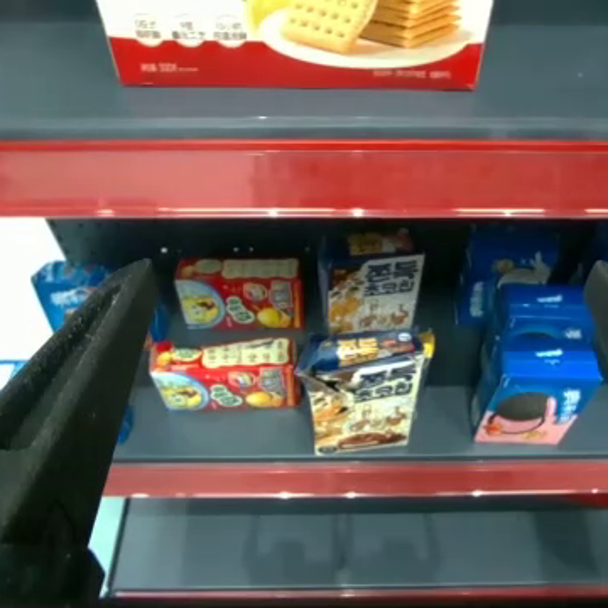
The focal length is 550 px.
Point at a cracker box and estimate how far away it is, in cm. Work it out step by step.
Position in the image: (370, 262)
Endpoints: (321, 284), (421, 278)
Span in the image = √((421 − 321)² + (284 − 278)²) = 100 px
True span ≈ 10.8 cm
Depth = focal length × true span / span in the image = 550 × 10.8 / 100 = 59.4 cm
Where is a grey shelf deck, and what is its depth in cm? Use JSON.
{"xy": [603, 68], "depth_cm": 31.3}
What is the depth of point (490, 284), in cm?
63.4
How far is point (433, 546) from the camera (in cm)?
85.6
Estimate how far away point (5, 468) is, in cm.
7.3
